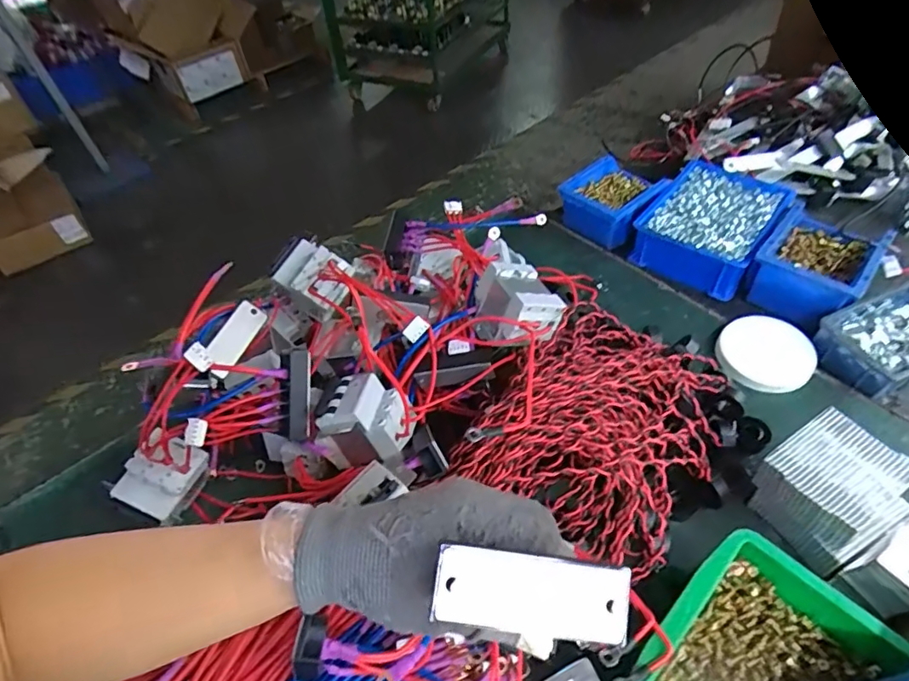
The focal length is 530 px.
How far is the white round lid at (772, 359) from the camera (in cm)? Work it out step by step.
Edges: (715, 354), (817, 354)
Physical size ≈ 11.7 cm
Size in the image = 817 - 715 = 102 px
Distance from the camera = focal length × physical size / size in the image = 530 × 11.7 / 102 = 60.8 cm
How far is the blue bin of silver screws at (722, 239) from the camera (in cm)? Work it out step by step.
Edges: (737, 173), (671, 281)
Physical size ≈ 17.9 cm
Size in the image = √((737 - 671)² + (281 - 173)²) = 127 px
Distance from the camera = focal length × physical size / size in the image = 530 × 17.9 / 127 = 74.7 cm
